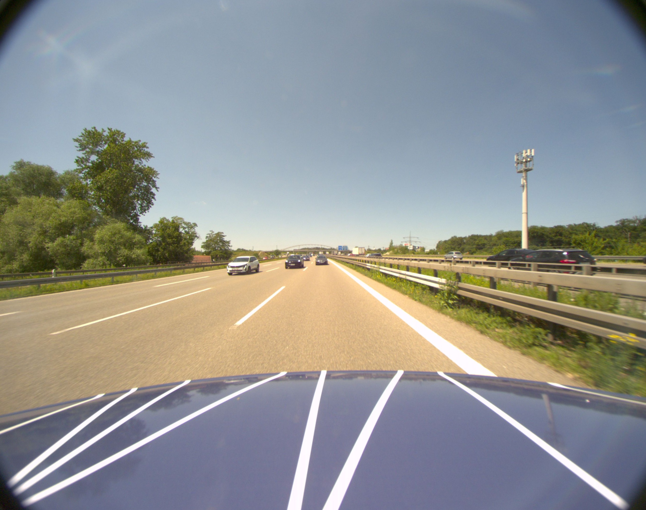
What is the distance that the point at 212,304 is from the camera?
8217mm

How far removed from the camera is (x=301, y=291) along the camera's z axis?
34.4 feet

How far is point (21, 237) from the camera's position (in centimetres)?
3286

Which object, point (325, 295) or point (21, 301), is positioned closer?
point (325, 295)

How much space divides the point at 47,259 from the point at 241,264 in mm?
37721

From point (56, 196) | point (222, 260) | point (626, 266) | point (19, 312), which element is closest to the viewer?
point (19, 312)

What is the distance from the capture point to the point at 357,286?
36.9ft

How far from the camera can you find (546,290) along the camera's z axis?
11.8 ft

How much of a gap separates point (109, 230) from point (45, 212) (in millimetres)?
7787

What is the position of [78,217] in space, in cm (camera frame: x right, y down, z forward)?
(-3954, -643, 3645)

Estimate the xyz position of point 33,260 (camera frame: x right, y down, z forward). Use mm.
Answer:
(-42329, 391, 32972)

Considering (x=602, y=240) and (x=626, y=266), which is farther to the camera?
(x=602, y=240)

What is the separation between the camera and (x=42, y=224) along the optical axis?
1349 inches

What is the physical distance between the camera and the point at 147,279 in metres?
18.4

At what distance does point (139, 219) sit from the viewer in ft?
156

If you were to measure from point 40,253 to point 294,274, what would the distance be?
4232 centimetres

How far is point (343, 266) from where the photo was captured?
27.7 m

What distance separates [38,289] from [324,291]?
14498 mm

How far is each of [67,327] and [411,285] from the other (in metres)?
11.2

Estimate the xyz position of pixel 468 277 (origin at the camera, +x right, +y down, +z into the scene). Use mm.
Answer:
(3551, 483, 5594)

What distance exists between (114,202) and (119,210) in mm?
2239

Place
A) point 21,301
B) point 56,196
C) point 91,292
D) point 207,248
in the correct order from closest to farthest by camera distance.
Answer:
point 21,301 → point 91,292 → point 56,196 → point 207,248

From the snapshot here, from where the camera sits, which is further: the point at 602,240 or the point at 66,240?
the point at 66,240
